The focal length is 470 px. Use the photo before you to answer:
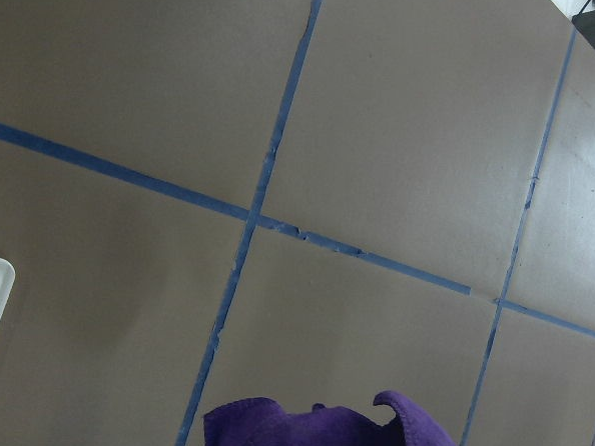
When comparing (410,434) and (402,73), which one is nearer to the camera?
(410,434)

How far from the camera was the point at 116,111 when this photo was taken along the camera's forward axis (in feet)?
1.088

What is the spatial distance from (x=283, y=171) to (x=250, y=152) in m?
0.037

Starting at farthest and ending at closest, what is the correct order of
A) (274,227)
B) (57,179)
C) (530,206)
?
(530,206), (274,227), (57,179)

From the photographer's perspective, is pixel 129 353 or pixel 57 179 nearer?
pixel 57 179

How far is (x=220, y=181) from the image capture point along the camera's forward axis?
38.1 centimetres

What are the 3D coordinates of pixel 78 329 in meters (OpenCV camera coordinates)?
(-0.156, 0.076, 0.331)

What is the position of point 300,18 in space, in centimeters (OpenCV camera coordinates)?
(0.2, -17.9, 40.9)

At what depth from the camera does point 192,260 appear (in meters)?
0.374

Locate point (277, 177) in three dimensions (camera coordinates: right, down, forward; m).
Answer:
(-0.017, -0.040, 0.412)

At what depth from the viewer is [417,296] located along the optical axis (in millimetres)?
529

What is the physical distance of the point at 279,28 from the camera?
1.307 ft

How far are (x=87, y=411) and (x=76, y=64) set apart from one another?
0.811ft

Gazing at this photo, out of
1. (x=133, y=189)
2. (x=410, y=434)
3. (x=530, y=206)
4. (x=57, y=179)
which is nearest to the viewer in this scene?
(x=410, y=434)

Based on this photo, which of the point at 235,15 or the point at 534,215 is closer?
the point at 235,15

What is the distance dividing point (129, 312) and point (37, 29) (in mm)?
203

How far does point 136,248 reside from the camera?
348mm

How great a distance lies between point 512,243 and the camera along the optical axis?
2.051ft

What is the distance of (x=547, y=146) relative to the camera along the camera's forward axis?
2.130ft

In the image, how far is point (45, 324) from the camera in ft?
1.044

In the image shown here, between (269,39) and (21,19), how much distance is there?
18.3 cm

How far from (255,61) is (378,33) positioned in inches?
5.65

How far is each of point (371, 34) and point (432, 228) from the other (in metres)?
0.221
